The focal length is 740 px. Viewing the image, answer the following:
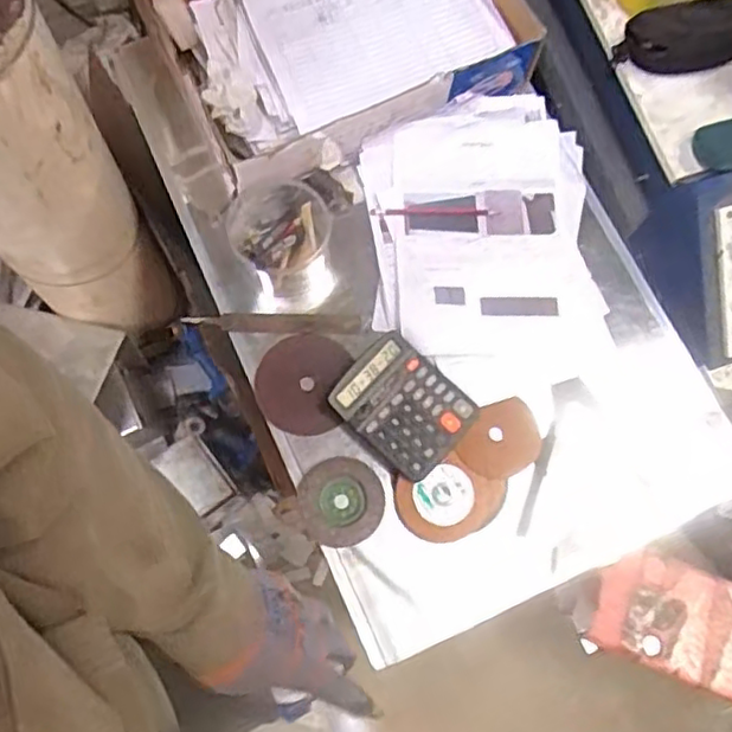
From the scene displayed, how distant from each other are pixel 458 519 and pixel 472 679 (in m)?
0.664

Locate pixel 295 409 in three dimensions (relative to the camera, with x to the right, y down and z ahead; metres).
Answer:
(-0.081, 0.050, 0.850)

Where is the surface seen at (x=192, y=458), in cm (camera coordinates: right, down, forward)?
(-30.2, 16.2, 129.3)

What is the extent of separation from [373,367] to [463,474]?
0.156 meters

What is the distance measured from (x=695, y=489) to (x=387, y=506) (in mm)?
346

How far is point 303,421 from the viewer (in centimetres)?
85.0

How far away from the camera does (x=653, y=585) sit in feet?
3.611

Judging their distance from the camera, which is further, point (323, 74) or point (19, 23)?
point (323, 74)

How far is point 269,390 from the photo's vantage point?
2.797 feet

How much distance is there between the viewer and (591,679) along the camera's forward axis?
4.338 feet

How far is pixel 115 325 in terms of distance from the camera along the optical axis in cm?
121.6

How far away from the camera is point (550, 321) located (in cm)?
87.9

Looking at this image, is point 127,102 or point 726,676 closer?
point 726,676

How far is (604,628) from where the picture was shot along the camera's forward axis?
108.2cm

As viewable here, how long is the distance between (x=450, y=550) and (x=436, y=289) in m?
0.304

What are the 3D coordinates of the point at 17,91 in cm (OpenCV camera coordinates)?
(-34.9, -27.5, 74.3)

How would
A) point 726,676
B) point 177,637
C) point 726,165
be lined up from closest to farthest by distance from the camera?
point 177,637
point 726,165
point 726,676

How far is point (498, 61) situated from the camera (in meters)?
0.872

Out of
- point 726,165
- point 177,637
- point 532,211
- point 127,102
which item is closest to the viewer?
point 177,637

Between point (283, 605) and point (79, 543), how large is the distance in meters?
0.212

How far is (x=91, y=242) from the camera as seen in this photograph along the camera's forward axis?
39.06 inches

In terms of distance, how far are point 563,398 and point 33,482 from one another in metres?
0.633

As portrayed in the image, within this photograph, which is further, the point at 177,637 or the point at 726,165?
the point at 726,165
